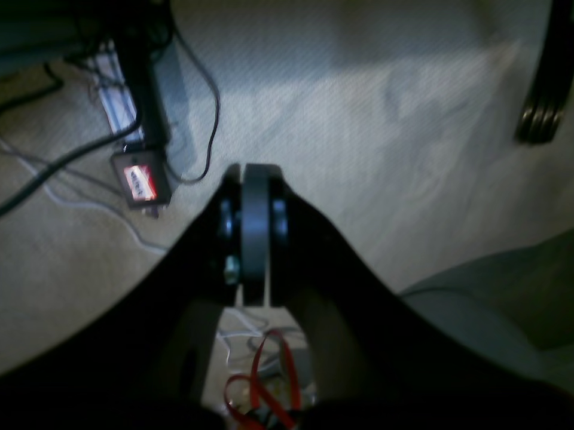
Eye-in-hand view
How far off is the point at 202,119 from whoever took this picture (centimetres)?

72.0cm

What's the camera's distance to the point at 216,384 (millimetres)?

1237mm

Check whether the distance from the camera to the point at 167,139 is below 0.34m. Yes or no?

no

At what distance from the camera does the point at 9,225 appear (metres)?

0.748m

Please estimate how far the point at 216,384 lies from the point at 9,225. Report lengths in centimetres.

89.5cm

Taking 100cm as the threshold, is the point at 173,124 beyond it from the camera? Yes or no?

no

